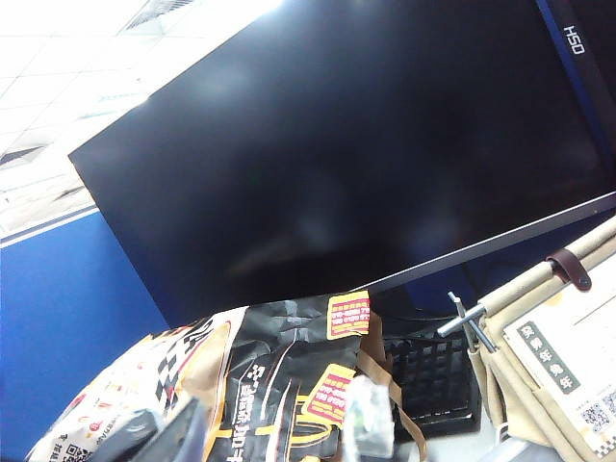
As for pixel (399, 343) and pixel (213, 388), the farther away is pixel (399, 343).
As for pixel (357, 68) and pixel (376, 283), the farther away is pixel (376, 283).
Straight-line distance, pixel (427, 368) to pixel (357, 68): 35cm.
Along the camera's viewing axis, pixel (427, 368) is 51cm out.
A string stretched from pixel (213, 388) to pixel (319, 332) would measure 12cm.
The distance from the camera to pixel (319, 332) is 47cm.
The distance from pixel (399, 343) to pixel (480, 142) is 27cm.
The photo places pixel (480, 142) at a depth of 48cm.
